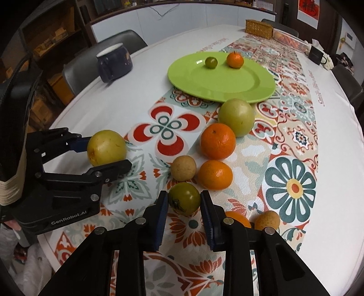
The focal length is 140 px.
the small green tomato-like fruit near (x=183, y=199) span across - 0.03 m
